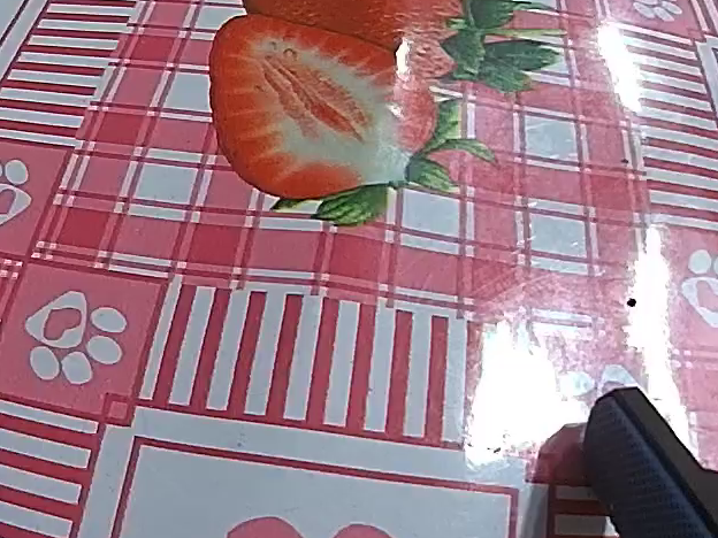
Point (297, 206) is 0.000 metres above the table.
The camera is 0.114 metres above the table.
